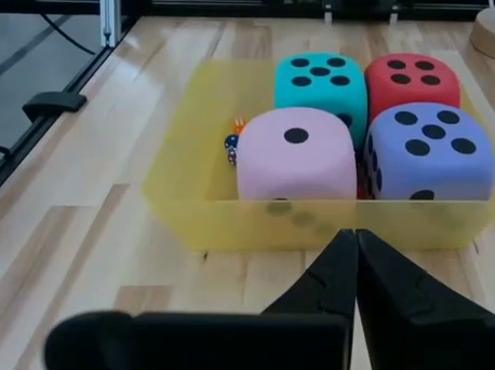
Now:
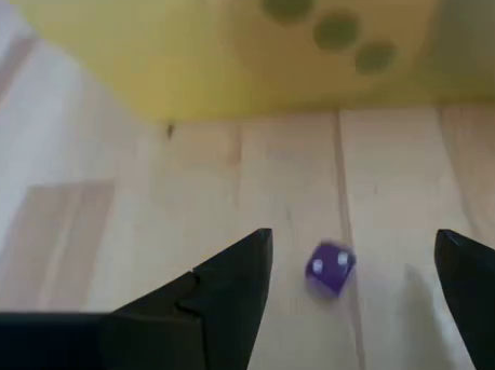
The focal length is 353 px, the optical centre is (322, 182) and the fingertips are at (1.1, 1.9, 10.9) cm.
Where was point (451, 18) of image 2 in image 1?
[362, 217]
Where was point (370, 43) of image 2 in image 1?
[321, 224]
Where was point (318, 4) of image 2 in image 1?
[294, 210]
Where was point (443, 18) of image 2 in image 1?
[358, 217]
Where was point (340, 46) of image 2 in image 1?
[306, 225]
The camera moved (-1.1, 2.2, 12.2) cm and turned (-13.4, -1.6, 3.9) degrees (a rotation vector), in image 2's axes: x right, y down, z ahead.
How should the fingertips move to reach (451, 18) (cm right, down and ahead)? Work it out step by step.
Same point in image 1: (362, 217)
Lens distortion: small
Without the rotation = (362, 217) rotated by (13.4, 1.6, -3.9) degrees = (372, 131)
Disparity in y = 131 - 18 = 113 px
Pixels from centre = 131 - 182 = -51 px
Depth = (focal length × move down - pixels from centre × move ahead) / disparity = (353 × 2.2 - (-51) × 12.2) / 113 = (776.6 - (-622.2)) / 113 = 1398.8 / 113 = 12.4 cm
Right of the camera = (x - centre x) × depth / focal length = (451 - 322) × 12.4 / 353 = 4.5 cm
Down from the camera = (y - centre y) × depth / focal length = (18 - 182) × 12.4 / 353 = -5.8 cm
Offset = (right, down, depth) - fingertips = (4.5, -5.8, 12.4) - (1.1, 1.9, 10.9) = (3.4, -7.7, 1.5) cm
Between the fingers? no
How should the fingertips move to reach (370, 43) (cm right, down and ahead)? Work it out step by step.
Same point in image 1: (321, 224)
Lens distortion: small
Without the rotation = (321, 224) rotated by (13.4, 1.6, -3.9) degrees = (331, 141)
Disparity in y = 141 - 43 = 98 px
Pixels from centre = 141 - 182 = -41 px
Depth = (focal length × move down - pixels from centre × move ahead) / disparity = (353 × 2.2 - (-41) × 12.2) / 98 = (776.6 - (-500.2)) / 98 = 1276.8 / 98 = 13.0 cm
Right of the camera = (x - centre x) × depth / focal length = (370 - 322) × 13.0 / 353 = 1.8 cm
Down from the camera = (y - centre y) × depth / focal length = (43 - 182) × 13.0 / 353 = -5.1 cm
Offset = (right, down, depth) - fingertips = (1.8, -5.1, 13.0) - (1.1, 1.9, 10.9) = (0.7, -7.0, 2.1) cm
Between the fingers? no
